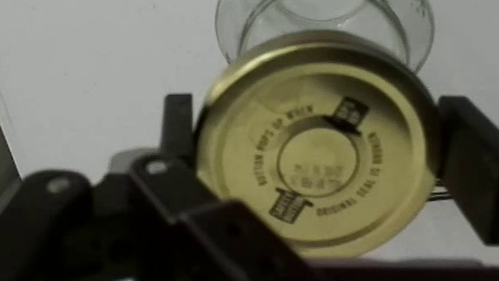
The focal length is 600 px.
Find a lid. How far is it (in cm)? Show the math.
Location: (319, 115)
Endpoints: (226, 71), (421, 207)
Span in the image = sqrt((421 - 226)^2 + (207 - 71)^2) = 238 px
Physical span: about 6.3 cm
Distance from the camera = focal length * physical span / span in the image = 600 * 6.3 / 238 = 15.9 cm
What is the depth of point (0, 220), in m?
0.104
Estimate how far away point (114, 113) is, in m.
0.434
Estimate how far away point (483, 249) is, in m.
0.414
